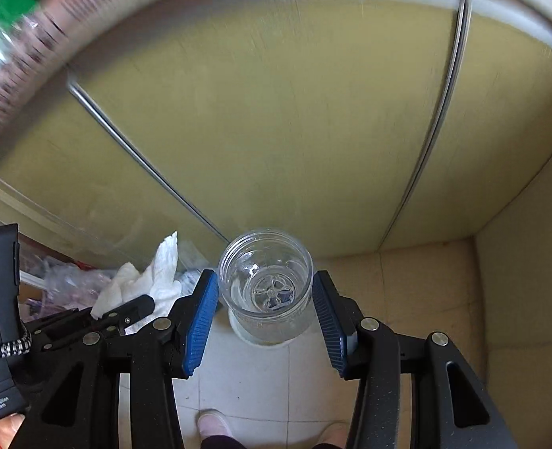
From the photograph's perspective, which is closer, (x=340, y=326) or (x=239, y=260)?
(x=340, y=326)

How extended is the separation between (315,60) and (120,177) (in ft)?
0.769

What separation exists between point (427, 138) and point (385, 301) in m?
0.497

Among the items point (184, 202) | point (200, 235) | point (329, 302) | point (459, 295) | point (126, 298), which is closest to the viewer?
point (329, 302)

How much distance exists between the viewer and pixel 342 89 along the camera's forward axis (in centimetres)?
15.1

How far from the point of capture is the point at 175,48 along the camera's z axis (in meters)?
0.112

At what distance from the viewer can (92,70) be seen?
10.7 centimetres

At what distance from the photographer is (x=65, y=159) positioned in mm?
187

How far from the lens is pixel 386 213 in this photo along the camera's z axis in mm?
345

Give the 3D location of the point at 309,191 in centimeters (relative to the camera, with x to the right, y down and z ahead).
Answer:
(3.9, -3.9, 28.1)

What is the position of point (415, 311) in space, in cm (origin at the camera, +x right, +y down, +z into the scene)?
(37.6, 23.3, 54.5)

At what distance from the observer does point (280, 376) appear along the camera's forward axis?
0.565m

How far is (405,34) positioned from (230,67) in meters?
0.118

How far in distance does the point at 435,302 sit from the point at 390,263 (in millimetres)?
179

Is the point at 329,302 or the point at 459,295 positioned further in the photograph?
the point at 459,295

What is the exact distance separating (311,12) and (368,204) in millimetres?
260

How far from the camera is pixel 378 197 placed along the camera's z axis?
0.979 feet

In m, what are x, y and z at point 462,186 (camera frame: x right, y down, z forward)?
(0.267, -0.051, 0.271)

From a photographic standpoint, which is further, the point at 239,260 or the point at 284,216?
the point at 284,216

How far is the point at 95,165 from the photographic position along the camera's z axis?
0.207 metres

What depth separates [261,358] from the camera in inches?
23.42

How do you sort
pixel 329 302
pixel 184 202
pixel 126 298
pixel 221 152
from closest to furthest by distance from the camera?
pixel 329 302, pixel 126 298, pixel 221 152, pixel 184 202

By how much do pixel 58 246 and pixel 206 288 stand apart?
685mm
